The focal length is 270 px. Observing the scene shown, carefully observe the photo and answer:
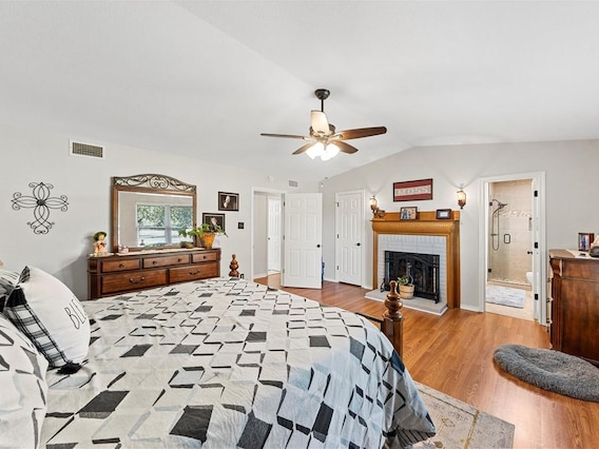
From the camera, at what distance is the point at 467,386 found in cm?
226

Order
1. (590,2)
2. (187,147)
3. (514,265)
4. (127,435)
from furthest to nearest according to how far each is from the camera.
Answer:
(514,265) → (187,147) → (590,2) → (127,435)

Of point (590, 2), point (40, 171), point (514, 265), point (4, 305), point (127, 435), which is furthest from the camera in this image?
point (514, 265)

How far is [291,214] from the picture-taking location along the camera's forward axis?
5.63 meters

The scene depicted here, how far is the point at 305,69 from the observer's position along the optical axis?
2.35 meters

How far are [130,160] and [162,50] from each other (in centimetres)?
206

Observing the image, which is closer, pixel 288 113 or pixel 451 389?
pixel 451 389

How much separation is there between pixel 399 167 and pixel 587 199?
246 centimetres

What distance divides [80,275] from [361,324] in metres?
3.46

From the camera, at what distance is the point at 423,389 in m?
2.20

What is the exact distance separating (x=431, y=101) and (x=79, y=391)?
3.35 m

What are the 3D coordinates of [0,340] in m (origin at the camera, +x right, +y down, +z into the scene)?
(-0.92, 0.36, 0.83)

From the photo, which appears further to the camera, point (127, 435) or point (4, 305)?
point (4, 305)

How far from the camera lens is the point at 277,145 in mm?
4271

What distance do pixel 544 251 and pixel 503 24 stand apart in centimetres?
318

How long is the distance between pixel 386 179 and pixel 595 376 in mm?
3657

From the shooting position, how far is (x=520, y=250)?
5805 millimetres

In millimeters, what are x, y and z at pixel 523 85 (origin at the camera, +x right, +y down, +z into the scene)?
(1854, -1149, 2282)

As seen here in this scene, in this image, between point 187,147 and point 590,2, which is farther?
point 187,147

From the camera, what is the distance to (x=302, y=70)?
2.37 m

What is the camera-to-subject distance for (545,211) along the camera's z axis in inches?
142

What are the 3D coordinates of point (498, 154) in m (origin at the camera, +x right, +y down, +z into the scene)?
(2.85, -1.01, 3.95)

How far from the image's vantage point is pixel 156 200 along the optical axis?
389 cm
